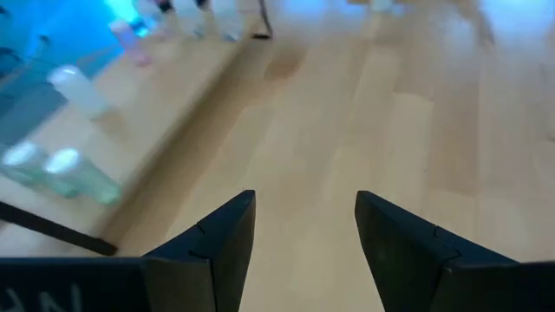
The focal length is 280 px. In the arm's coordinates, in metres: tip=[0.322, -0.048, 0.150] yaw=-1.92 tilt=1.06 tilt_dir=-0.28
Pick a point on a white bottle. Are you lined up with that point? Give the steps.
White bottle: pixel (189, 14)
Spot straight below the gripper: (316, 306)
Offset right in the picture ≈ -0.151 m
Offset up in the picture ≈ 0.370 m
Picture right, in the arm's axes = (cos(yaw), sin(yaw)) = (cos(-1.92), sin(-1.92)) = (-0.342, -0.940)
Picture up, in the arm's axes = (-sin(yaw), cos(yaw)) = (0.940, -0.342)
Move = offset right * picture right + offset up * picture up = -0.151 * (-0.342, -0.940) + 0.370 * (0.940, -0.342) = (0.399, 0.015) m
New position = tip + move = (0.322, -0.048) + (0.399, 0.015) = (0.721, -0.033) m
Distance to move = sqrt(0.399^2 + 0.015^2) = 0.399 m
Lined up (within 0.02 m)? 0.399 >= 0.02, so no
